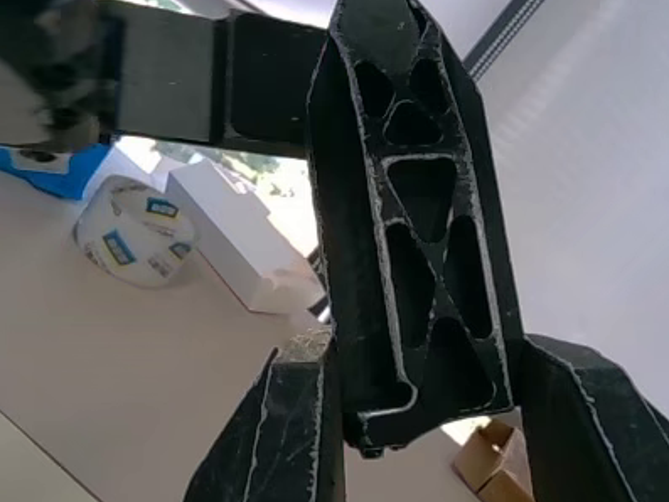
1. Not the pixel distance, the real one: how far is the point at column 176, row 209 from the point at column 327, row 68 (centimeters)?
40.6
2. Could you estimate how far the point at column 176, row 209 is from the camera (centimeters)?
49.7
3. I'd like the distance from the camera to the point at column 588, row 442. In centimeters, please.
6.9
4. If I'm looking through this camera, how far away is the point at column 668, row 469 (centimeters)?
6.3
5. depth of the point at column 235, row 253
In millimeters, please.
555
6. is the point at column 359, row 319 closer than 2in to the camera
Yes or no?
no
